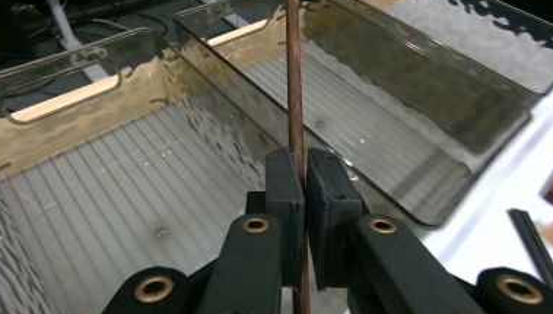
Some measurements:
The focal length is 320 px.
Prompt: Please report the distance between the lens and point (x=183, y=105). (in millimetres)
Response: 280 mm

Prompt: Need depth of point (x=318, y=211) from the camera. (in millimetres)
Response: 81 mm

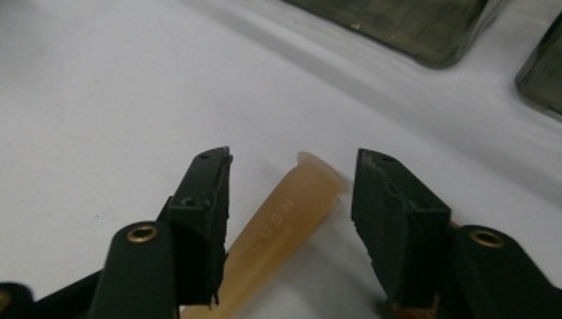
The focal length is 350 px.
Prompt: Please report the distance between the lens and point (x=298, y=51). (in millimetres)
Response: 159 mm

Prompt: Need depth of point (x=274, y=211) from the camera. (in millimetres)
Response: 111 mm

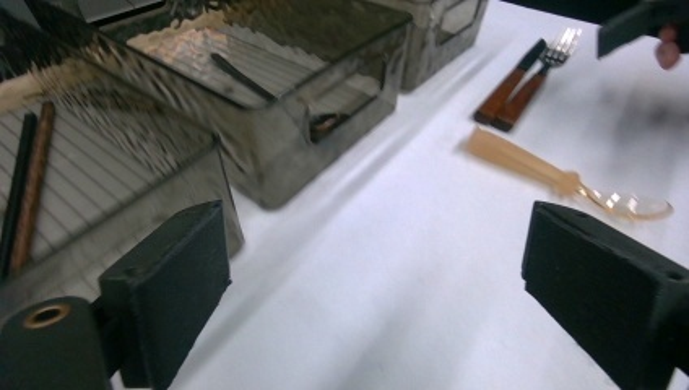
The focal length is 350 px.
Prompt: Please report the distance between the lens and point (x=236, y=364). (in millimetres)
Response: 162 mm

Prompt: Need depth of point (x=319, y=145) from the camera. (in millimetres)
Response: 223 mm

